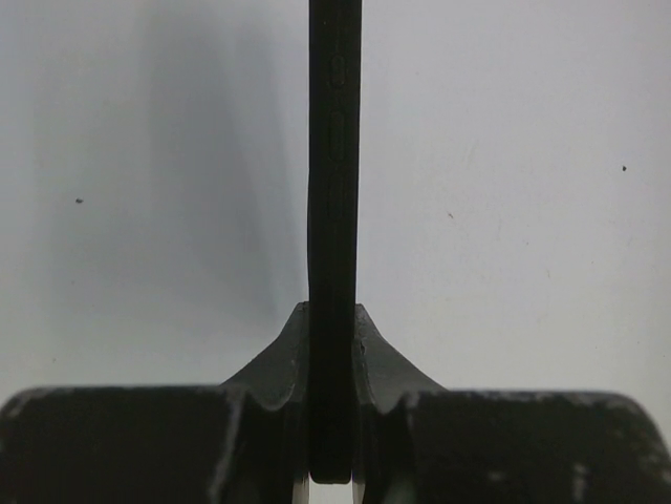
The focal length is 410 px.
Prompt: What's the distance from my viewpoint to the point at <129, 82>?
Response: Somewhere near 19 cm.

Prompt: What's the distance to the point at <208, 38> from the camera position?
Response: Maybe 20 cm.

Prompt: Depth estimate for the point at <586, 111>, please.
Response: 25 cm from the camera.

